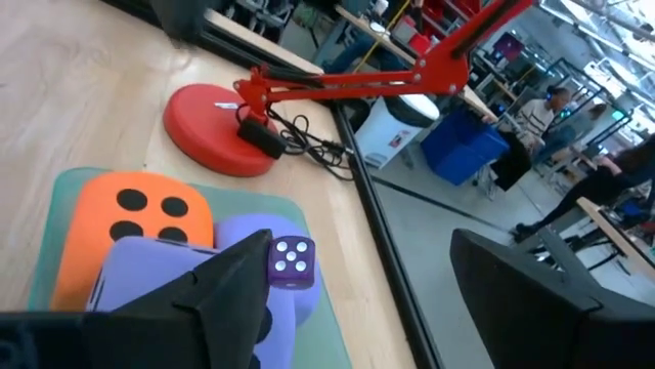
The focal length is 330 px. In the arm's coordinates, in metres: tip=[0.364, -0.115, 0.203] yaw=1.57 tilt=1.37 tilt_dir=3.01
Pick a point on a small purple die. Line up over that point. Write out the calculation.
Small purple die: pixel (294, 260)
Going straight down, the gripper lands at: (276, 331)
Gap right in the image ≈ -0.019 m (as if seen from straight overhead; perspective puts the point's pixel right of the landing spot)
Gap up in the image ≈ -0.008 m (as if seen from straight overhead; perspective puts the point's pixel above the landing spot)
Image right, in the arm's axes = (cos(yaw), sin(yaw)) = (cos(1.57), sin(1.57)) = (0.001, 1.000)
Image up, in the arm's axes = (-sin(yaw), cos(yaw)) = (-1.000, 0.001)
Move = gap right × image right + gap up × image up = -0.019 × (0.001, 1.000) + (-0.008) × (-1.000, 0.001) = (0.008, -0.019) m
New position = tip + move = (0.364, -0.115) + (0.008, -0.019) = (0.372, -0.134) m
Length of the move = √(0.008² + (-0.019)²) = 0.021 m
Lined up already (within 0.02 m)? 0.021 ≥ 0.02, so no
